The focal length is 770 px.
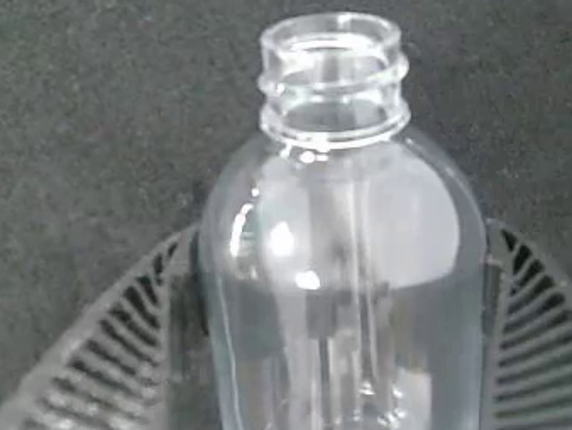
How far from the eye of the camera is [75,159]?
22.4 centimetres

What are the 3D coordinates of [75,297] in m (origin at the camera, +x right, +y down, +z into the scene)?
(-0.057, 0.022, 0.216)

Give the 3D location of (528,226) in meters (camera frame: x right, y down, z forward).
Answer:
(0.064, 0.003, 0.200)

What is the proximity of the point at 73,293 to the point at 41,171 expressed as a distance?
0.121 ft

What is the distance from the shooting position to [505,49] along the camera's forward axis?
0.209 metres

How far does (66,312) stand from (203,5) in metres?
0.095

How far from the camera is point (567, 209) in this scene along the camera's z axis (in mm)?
199

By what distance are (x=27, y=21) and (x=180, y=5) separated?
0.047 m

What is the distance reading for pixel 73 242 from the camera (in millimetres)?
219

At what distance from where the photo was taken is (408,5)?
0.216 meters

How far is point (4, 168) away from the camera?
228 millimetres

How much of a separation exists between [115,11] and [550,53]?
5.05 inches

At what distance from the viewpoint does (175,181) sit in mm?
218

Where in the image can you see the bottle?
[342, 319]

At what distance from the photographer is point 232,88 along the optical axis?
0.220 m
